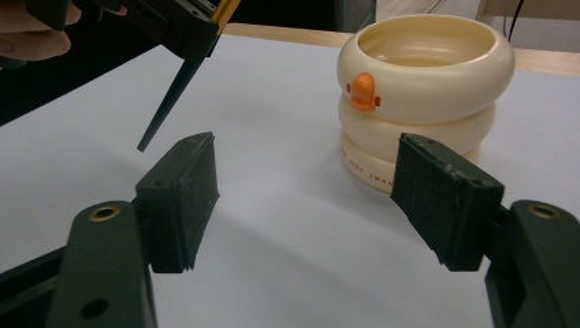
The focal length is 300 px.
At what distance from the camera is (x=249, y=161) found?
0.279 meters

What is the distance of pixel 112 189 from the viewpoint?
283mm

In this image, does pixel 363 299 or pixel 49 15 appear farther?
pixel 363 299

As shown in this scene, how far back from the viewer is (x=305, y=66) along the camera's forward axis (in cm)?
40.4

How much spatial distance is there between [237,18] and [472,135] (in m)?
1.464

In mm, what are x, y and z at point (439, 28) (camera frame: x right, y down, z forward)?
(106, -96, 207)

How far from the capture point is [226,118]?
0.343 meters

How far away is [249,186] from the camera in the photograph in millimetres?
256

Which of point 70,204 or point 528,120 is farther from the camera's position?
point 70,204

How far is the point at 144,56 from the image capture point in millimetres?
503

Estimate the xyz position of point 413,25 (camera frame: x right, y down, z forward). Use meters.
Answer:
(0.090, -0.100, 0.212)

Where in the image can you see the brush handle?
[170, 93]

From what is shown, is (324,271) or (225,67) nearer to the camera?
(324,271)

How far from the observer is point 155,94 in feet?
1.304

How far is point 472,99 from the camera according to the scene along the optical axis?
0.158 metres

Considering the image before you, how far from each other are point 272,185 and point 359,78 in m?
0.119

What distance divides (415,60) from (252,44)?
0.316 meters

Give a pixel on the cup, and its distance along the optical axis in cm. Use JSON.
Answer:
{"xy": [423, 96], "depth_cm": 15.6}

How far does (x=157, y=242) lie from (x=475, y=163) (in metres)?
0.222
